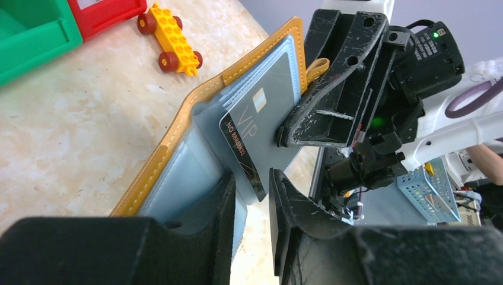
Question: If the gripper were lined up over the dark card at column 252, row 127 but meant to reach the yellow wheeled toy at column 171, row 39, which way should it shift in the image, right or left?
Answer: left

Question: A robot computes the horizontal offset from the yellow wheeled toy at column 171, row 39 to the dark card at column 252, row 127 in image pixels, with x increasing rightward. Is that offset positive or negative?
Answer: positive

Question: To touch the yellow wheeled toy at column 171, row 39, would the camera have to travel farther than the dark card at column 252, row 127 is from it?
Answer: yes

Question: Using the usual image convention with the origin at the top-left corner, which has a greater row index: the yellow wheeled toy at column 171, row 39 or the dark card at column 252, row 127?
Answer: the dark card

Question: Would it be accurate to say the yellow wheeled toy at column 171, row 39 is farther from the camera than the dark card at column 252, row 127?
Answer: yes

